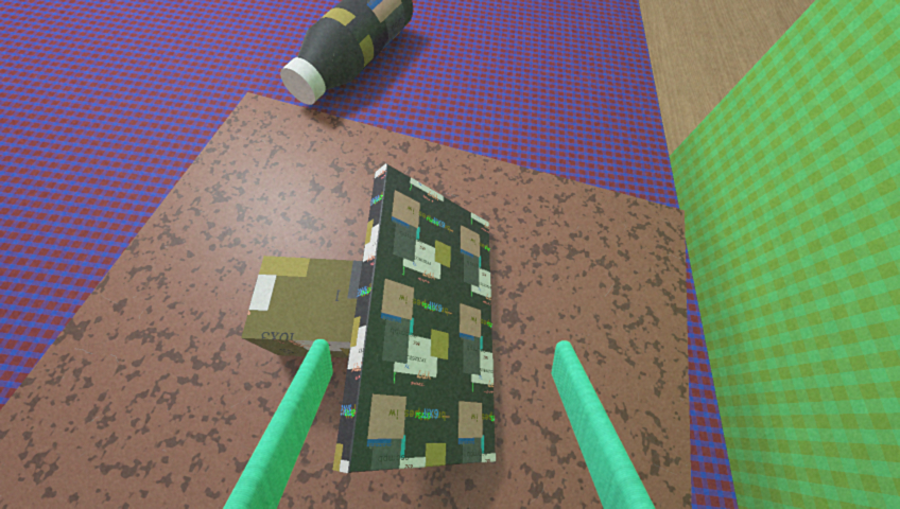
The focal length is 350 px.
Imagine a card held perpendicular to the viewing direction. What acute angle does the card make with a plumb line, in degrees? 64°
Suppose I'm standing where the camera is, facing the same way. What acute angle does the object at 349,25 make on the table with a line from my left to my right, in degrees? 63°
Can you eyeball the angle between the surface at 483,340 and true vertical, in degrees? 50°
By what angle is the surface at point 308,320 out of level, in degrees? 0°
